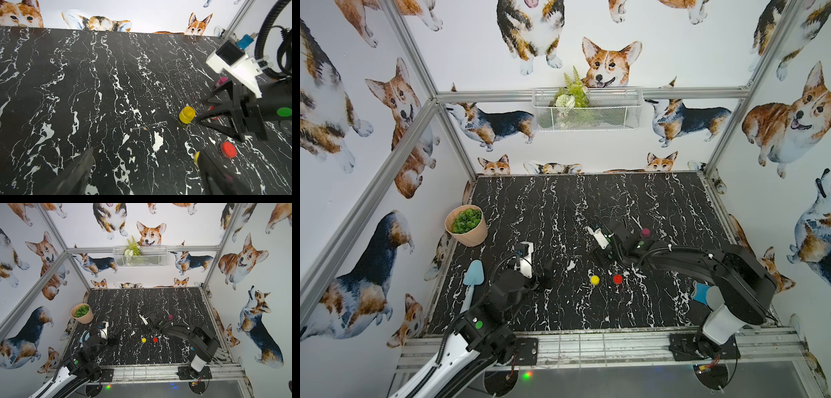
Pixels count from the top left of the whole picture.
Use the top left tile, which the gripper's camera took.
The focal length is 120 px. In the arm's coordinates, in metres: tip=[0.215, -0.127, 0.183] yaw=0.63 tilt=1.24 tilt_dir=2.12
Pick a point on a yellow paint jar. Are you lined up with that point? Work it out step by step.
Yellow paint jar: pixel (187, 114)
Where the gripper would land if lowered straight down: (124, 186)
Gap right in the picture ~ 0.135 m
Gap up in the picture ~ 0.131 m
Picture right, in the arm's axes = (cos(yaw), sin(yaw)) = (cos(0.63), sin(0.63)) = (0.808, 0.589)
Picture up, in the arm's axes = (-sin(yaw), cos(yaw)) = (-0.589, 0.808)
Move = gap right * picture right + gap up * picture up = 0.135 * (0.808, 0.589) + 0.131 * (-0.589, 0.808) = (0.032, 0.185) m
Goal = tip + move = (0.215, -0.127) + (0.032, 0.185) = (0.247, 0.058) m
Length of the move = sqrt(0.032**2 + 0.185**2) = 0.188 m
Lined up (within 0.02 m)? 0.188 >= 0.02, so no
